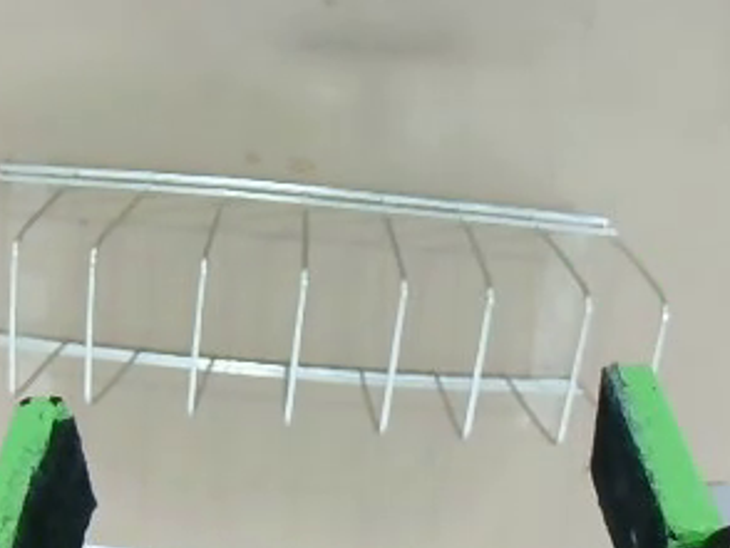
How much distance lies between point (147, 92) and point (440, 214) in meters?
0.15

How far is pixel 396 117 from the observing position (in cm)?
41.9

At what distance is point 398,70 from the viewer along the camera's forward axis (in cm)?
41.3

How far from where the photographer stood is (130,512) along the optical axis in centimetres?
47.2

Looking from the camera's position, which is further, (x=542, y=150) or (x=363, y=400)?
(x=363, y=400)

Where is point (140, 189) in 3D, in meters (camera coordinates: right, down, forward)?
(-0.107, -0.039, 0.420)

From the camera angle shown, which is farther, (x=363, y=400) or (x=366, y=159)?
(x=363, y=400)

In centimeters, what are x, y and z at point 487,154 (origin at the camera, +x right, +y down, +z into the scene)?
(5.9, -5.6, 42.6)

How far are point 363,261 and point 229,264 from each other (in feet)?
0.21

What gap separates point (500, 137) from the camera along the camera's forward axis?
42.4cm

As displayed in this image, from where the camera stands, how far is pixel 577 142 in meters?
0.43

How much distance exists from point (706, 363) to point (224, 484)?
0.869 feet

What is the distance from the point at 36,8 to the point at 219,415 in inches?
8.70

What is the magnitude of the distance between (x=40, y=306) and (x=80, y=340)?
0.03m

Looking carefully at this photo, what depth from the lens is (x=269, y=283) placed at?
438 millimetres

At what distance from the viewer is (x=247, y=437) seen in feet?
1.51

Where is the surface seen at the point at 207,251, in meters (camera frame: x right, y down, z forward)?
(-0.072, -0.010, 0.410)

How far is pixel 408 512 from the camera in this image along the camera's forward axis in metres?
0.48

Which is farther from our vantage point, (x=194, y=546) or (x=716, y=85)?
(x=194, y=546)

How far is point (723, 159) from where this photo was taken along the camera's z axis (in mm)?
433

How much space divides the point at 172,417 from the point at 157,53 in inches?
7.24
